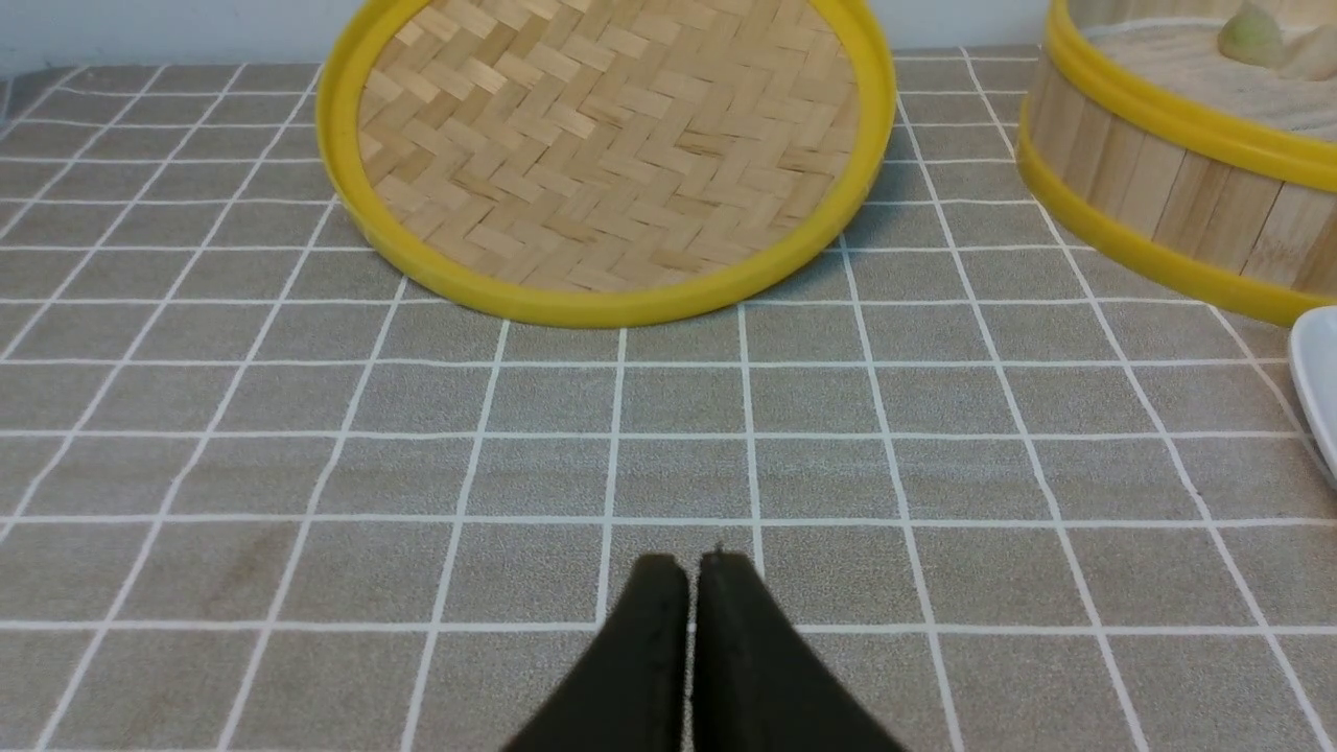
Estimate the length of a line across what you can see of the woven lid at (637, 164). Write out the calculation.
Actual span: about 23.5 cm
Endpoints: (325, 164), (881, 164)
Span in the image = 881 - 325 = 556 px
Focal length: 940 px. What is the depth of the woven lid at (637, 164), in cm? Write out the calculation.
Depth = focal length * actual span / span in the image = 940 * 23.5 / 556 = 39.7 cm
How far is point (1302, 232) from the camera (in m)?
0.353
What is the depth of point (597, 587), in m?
0.278
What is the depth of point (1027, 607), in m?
0.275
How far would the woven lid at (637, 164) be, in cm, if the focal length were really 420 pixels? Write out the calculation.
Depth = focal length * actual span / span in the image = 420 * 23.5 / 556 = 17.8 cm
